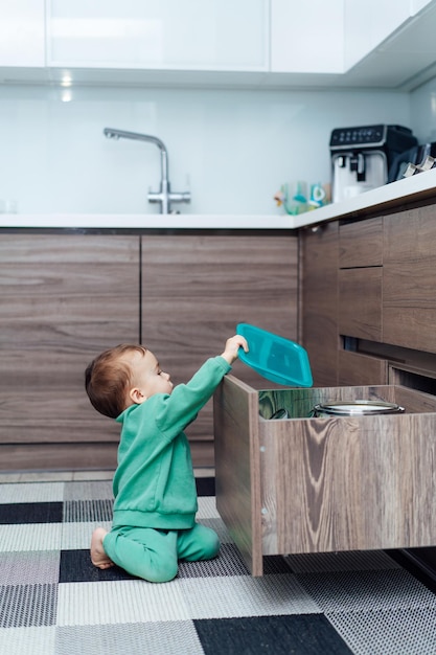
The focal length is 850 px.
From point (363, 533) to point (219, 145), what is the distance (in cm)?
211

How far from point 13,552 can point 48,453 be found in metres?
0.82

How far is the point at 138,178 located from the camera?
322 centimetres

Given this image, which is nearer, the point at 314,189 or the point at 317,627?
the point at 317,627

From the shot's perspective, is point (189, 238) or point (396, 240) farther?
point (189, 238)

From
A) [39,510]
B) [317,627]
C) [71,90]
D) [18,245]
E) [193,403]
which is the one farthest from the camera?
[71,90]

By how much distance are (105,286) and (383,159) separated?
1.03 metres

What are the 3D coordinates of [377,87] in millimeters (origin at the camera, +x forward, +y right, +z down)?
(3246, 608, -912)

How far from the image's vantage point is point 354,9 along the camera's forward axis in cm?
276

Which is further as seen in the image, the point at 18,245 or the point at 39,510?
the point at 18,245

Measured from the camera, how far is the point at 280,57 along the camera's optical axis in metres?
2.92

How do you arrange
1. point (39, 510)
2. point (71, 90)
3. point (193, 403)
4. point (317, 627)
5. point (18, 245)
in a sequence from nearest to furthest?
point (317, 627), point (193, 403), point (39, 510), point (18, 245), point (71, 90)

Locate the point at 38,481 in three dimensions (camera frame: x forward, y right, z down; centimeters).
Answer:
(259, -55, 47)

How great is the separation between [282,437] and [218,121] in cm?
207

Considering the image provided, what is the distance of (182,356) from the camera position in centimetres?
271

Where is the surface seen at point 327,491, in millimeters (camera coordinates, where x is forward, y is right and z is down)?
(1433, 184, 275)

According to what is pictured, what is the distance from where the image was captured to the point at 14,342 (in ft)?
8.75

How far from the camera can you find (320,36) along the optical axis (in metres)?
2.92

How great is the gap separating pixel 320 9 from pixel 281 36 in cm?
16

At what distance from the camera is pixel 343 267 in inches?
92.0

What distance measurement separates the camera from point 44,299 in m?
2.67

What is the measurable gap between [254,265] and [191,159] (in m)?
0.70

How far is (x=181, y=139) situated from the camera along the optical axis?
10.6 feet
